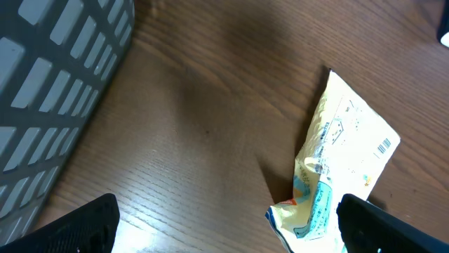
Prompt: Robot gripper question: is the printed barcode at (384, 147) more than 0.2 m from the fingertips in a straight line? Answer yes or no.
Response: Yes

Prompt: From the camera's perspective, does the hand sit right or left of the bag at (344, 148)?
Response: left

